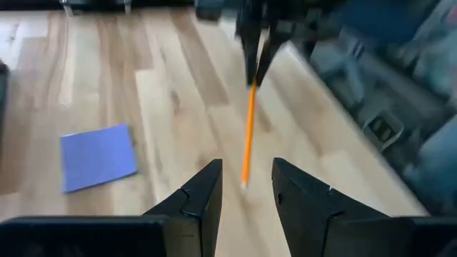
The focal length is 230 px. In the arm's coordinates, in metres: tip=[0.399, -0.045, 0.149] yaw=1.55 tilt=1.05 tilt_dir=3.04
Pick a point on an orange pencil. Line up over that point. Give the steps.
Orange pencil: at (248, 132)
Where the gripper would land: (218, 250)
Offset right in the image ≈ 0.035 m
Offset up in the image ≈ 0.149 m
Image right, in the arm's axes = (cos(yaw), sin(yaw)) = (cos(1.55), sin(1.55)) = (0.021, 1.000)
Image up, in the arm's axes = (-sin(yaw), cos(yaw)) = (-1.000, 0.021)
Move = offset right × image right + offset up × image up = 0.035 × (0.021, 1.000) + 0.149 × (-1.000, 0.021) = (-0.148, 0.038) m
Target = tip + move = (0.399, -0.045) + (-0.148, 0.038) = (0.251, -0.007) m
Distance to move = √((-0.148)² + 0.038²) = 0.153 m
Lined up already (within 0.02 m)? 0.153 ≥ 0.02, so no
